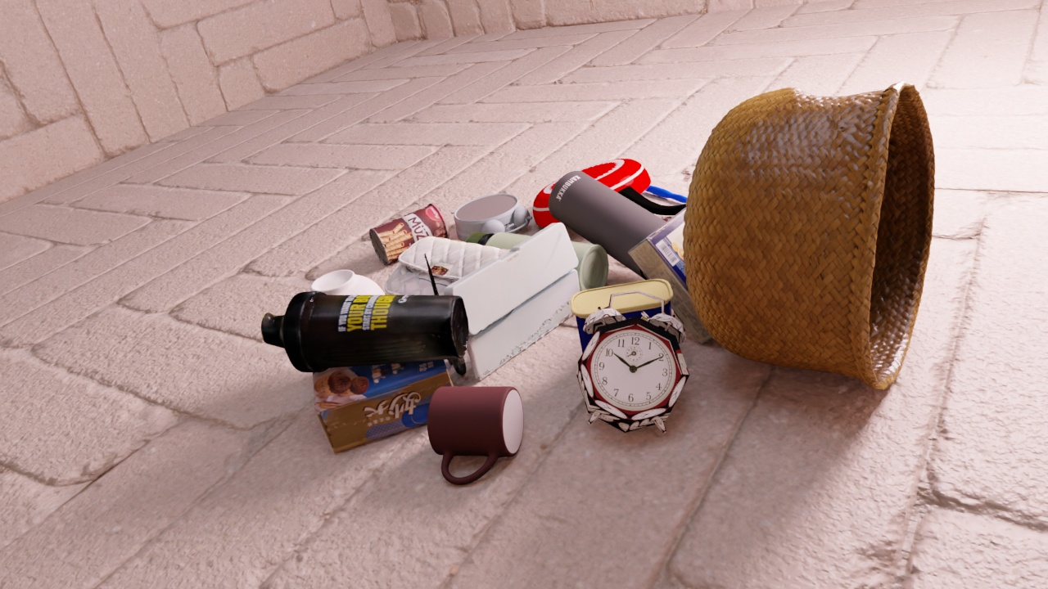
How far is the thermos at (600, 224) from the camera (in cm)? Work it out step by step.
Opposite edges: (562, 176), (646, 277)
Physical span across the line of sight: about 18.7 cm
Span in pixels = sqrt((646 - 562)^2 + (277 - 176)^2) = 131 px
Focal length: about 750 px
Depth = focal length * physical span / span in pixels = 750 * 18.7 / 131 = 107.1 cm
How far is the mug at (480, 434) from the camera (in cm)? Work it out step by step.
Opposite edges: (466, 385), (466, 484)
Physical span across the line of sight: about 10.4 cm
Span in pixels = 484 - 385 = 99 px
Depth = focal length * physical span / span in pixels = 750 * 10.4 / 99 = 78.8 cm
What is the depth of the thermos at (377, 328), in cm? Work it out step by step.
Opposite edges: (261, 332), (469, 333)
Physical span across the line of sight: about 23.8 cm
Span in pixels = sqrt((469 - 261)^2 + (333 - 332)^2) = 208 px
Depth = focal length * physical span / span in pixels = 750 * 23.8 / 208 = 85.8 cm
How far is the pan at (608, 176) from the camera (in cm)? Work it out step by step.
Opposite edges: (533, 219), (683, 196)
Physical span across the line of sight: about 24.8 cm
Span in pixels = sqrt((683 - 533)^2 + (219 - 196)^2) = 152 px
Depth = focal length * physical span / span in pixels = 750 * 24.8 / 152 = 122.4 cm
